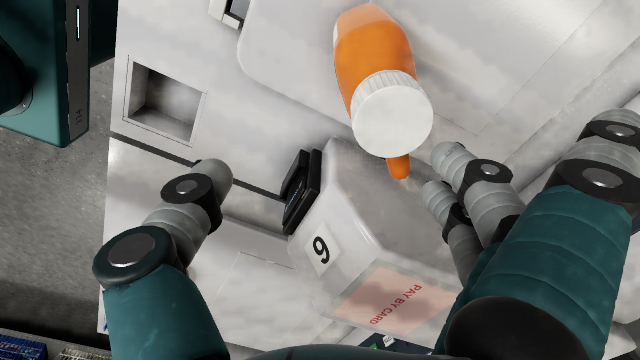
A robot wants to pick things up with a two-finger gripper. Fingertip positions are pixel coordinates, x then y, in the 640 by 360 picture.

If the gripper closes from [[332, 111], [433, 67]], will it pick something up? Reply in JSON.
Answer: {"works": true}

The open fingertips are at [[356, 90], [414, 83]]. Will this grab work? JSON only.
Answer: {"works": false, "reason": "too_narrow"}

